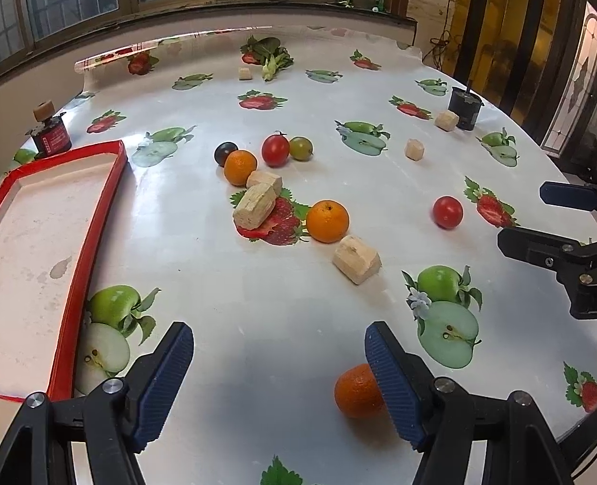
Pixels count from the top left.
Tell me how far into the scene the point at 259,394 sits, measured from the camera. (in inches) 6.4
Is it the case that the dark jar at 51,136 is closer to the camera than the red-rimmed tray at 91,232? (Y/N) N
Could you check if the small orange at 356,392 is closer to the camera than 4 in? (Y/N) N
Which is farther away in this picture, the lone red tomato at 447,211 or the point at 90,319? lone red tomato at 447,211
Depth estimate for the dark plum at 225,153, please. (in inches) 11.5
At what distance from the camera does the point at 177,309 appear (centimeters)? 19.6
